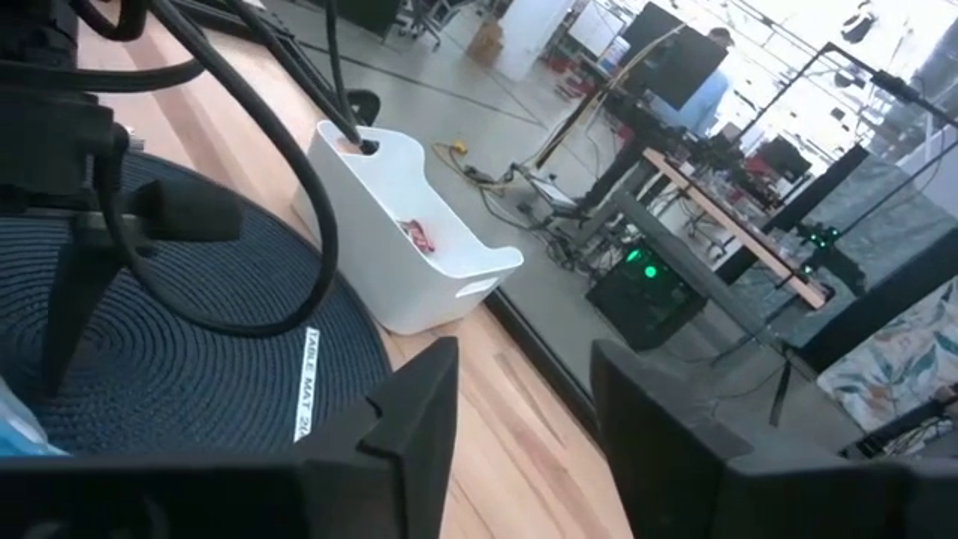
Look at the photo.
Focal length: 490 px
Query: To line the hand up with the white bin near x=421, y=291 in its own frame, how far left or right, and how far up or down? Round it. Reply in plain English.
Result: To line the gripper up with the white bin near x=421, y=291 in its own frame, it should move 2 inches to the left and 4 inches down.
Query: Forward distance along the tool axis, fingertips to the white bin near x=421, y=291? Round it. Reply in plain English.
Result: For the fingertips to be even with the white bin, the arm must advance 10 inches.
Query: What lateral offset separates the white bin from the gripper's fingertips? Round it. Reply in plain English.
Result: Measured sideways from the fingers, the position of the white bin is 2 inches to the left.
